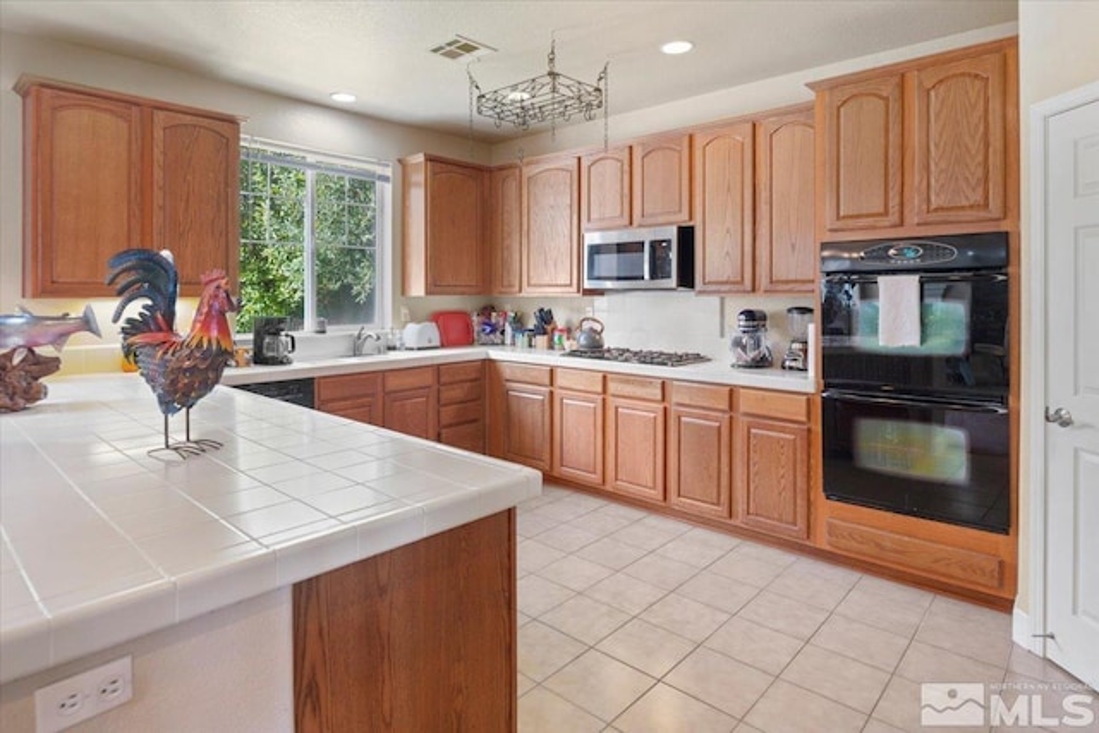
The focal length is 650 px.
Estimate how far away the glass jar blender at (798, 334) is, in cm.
372.1
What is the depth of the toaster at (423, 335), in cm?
488.3
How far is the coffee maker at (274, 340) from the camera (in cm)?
393.8
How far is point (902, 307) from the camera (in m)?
2.898
